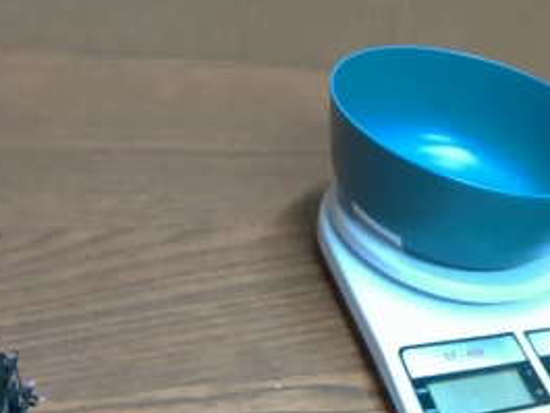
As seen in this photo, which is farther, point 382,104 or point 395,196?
point 382,104

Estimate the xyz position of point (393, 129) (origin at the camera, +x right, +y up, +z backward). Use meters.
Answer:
(0.078, 0.051, -0.435)

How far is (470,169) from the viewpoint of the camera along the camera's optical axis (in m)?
0.432

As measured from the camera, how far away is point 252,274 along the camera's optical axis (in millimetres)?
382

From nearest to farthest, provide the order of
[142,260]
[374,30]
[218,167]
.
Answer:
[142,260] < [218,167] < [374,30]

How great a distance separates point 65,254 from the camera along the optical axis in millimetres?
375

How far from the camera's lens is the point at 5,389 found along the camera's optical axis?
100 mm

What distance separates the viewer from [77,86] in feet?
1.758

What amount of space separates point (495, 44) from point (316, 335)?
45.5 cm

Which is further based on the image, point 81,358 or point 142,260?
point 142,260

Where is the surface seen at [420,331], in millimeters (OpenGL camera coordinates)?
(72, -61, -330)

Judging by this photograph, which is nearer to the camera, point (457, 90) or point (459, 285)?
point (459, 285)

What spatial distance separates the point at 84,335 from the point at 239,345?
72 millimetres

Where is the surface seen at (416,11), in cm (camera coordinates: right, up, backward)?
(13.8, 19.1, -63.8)

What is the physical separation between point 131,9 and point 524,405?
1.460ft

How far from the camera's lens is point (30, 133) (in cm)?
46.8

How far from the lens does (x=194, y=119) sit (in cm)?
52.0

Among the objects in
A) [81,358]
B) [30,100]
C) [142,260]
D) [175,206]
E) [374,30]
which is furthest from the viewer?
[374,30]

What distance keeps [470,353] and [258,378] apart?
0.102 m

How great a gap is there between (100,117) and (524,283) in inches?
12.47

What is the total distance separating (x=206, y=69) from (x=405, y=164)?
1.081 ft

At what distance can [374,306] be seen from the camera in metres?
0.339

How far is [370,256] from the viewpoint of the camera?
354mm
